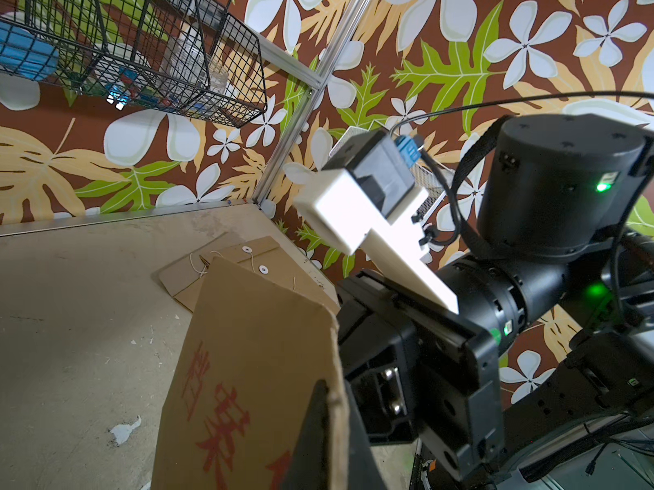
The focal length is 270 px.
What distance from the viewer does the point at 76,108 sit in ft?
1.35

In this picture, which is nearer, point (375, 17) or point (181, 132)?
point (181, 132)

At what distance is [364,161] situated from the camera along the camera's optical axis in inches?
4.30

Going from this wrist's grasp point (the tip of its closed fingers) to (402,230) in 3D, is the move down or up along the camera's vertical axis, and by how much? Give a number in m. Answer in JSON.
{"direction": "up", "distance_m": 0.055}

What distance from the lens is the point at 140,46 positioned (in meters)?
0.41

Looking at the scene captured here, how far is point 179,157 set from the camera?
609mm

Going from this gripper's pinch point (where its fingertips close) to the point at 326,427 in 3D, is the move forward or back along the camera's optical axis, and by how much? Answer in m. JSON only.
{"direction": "back", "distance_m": 0.023}

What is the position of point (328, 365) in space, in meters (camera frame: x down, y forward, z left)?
(0.040, 0.097, -0.001)

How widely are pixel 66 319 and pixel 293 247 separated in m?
0.52

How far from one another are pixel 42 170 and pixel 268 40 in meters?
0.44

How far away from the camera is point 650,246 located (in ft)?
0.49

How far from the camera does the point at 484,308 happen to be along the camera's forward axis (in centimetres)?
14.8

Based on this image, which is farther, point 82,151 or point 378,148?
point 82,151

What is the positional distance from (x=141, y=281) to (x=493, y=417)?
530mm

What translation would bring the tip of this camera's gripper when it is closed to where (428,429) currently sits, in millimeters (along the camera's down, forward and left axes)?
(37, 41, -48)

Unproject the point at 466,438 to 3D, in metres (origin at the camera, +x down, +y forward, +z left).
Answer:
(0.082, 0.123, -0.063)

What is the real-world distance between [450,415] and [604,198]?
4.57 inches

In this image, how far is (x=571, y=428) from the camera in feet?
1.17

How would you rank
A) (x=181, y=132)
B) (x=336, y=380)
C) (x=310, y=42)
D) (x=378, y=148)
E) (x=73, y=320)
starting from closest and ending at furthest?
(x=336, y=380), (x=378, y=148), (x=73, y=320), (x=181, y=132), (x=310, y=42)

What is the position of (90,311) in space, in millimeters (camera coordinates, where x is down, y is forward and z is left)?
(89, 403, 337)

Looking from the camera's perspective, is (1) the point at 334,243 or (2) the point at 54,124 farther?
(2) the point at 54,124

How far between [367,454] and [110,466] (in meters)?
0.39

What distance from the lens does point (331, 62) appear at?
740 millimetres

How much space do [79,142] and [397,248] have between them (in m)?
0.56

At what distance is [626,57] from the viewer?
1.597ft

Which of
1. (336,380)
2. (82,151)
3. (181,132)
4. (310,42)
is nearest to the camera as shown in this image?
(336,380)

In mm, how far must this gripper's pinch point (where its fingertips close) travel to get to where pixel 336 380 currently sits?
14
